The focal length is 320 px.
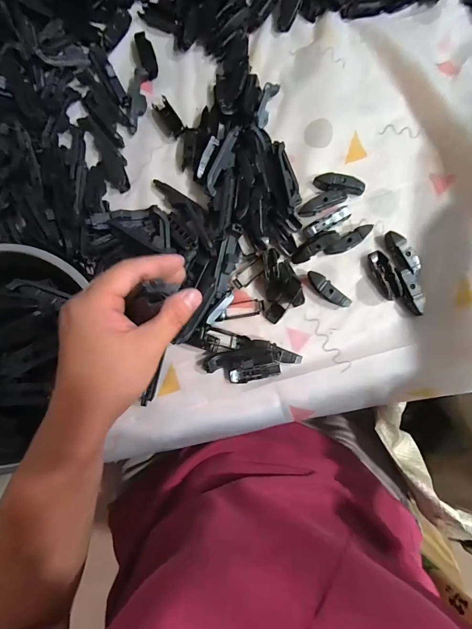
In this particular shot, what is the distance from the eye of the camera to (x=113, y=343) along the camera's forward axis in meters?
0.189

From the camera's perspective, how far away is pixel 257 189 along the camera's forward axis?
13.04 inches

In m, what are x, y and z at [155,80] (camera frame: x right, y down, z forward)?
(-0.094, -0.275, 0.375)

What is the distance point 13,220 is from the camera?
346 millimetres

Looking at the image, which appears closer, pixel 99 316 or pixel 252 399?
pixel 99 316

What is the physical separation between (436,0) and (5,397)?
60.1 cm

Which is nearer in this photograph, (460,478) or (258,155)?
(258,155)

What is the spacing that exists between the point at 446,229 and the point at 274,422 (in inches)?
10.70

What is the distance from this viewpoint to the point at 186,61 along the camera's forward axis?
37.5 centimetres

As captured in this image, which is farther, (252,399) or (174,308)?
(252,399)

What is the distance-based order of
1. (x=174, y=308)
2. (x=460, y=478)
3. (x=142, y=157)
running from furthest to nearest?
(x=460, y=478)
(x=142, y=157)
(x=174, y=308)

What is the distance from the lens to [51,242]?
33.4 centimetres

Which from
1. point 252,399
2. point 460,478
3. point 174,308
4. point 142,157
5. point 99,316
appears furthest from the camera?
point 460,478

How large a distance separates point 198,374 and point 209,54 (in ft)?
1.209

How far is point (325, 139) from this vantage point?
0.351 metres

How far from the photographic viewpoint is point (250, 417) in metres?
0.335

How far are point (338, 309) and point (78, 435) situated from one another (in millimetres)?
264

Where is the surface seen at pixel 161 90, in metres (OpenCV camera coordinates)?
(-0.087, -0.263, 0.374)

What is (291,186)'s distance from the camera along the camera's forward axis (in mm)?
333

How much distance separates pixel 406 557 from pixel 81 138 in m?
0.559

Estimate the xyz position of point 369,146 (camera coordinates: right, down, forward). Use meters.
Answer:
(0.147, -0.186, 0.352)

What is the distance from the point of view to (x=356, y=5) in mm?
356

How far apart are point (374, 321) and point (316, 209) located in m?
0.133
